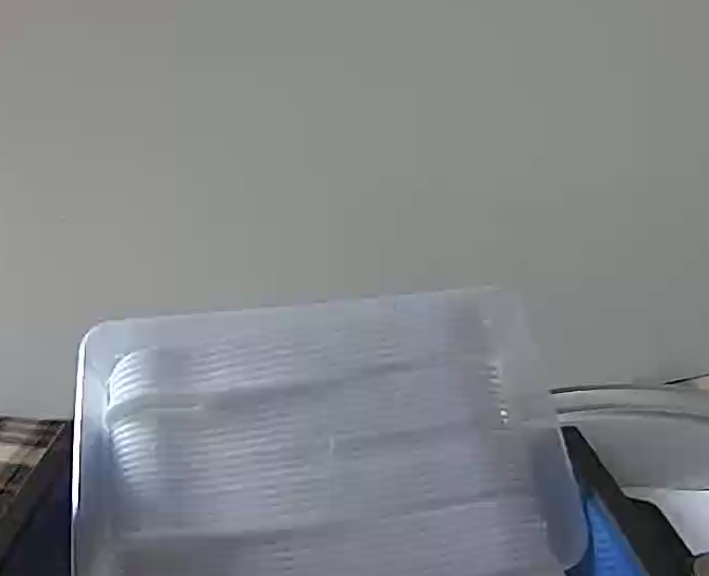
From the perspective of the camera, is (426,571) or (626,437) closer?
(426,571)

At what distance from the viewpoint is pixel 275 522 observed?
3.64 inches

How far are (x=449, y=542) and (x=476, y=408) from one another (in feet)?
0.073

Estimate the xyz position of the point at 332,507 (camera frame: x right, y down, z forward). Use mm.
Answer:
(-3, 33, 94)

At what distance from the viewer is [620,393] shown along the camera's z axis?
0.294m

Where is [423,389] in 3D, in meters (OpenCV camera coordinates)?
(0.011, 0.016, 0.104)

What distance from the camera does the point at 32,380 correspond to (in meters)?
0.413

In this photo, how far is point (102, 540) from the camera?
0.295 ft

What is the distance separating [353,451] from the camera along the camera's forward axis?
9.8 centimetres

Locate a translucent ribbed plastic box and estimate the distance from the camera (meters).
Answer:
(310,463), 0.097 meters

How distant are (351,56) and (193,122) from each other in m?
0.101

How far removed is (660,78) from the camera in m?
0.355

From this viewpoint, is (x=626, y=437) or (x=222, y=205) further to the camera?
(x=222, y=205)

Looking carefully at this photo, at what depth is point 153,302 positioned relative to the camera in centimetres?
39.9

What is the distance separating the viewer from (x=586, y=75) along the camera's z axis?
35.5cm

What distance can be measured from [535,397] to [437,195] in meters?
0.284

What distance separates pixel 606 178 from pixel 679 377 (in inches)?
6.29

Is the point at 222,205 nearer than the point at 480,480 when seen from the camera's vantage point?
No
